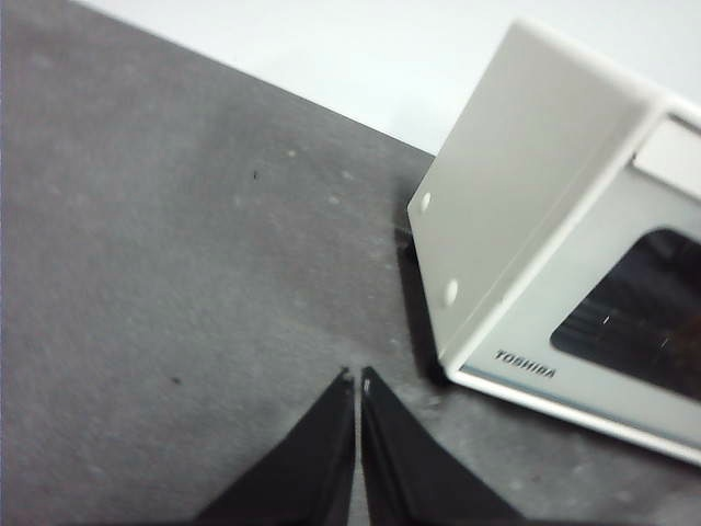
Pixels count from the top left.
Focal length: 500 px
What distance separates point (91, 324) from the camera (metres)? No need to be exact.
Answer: Estimated at 0.24 m.
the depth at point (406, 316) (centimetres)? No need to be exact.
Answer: 37 cm, roughly.
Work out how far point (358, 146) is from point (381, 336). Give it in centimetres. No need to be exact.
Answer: I get 35 cm.
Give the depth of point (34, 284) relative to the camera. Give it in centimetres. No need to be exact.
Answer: Around 25 cm.
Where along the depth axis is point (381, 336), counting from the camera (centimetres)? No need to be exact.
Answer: Point (381, 336) sits about 34 cm away.
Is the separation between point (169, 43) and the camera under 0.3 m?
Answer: No.
